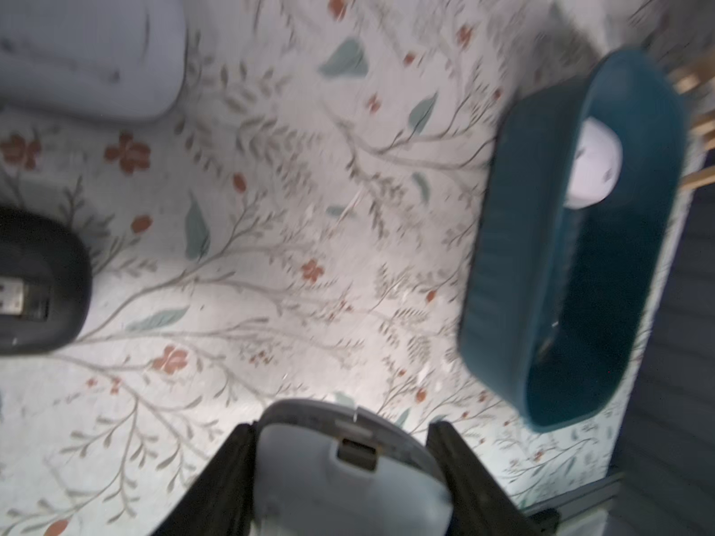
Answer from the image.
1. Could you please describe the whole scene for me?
A gripper at the bottom edge is at a rounded grey object that looks like a computer mouse, above a light patterned surface. A teal container with a whitish rounded object inside is on the right. A dark rounded object and a pale grey one are partly in view on the left.
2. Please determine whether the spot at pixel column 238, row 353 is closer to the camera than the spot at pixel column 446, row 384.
yes
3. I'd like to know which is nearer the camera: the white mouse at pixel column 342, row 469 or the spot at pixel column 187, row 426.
The white mouse at pixel column 342, row 469 is nearer.
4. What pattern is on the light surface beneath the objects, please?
Flowers, leaves and thin branches
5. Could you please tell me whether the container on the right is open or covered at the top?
It is open at the top.
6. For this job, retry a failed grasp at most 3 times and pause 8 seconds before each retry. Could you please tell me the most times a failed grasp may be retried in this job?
A failed grasp may be retried at most 3 times.
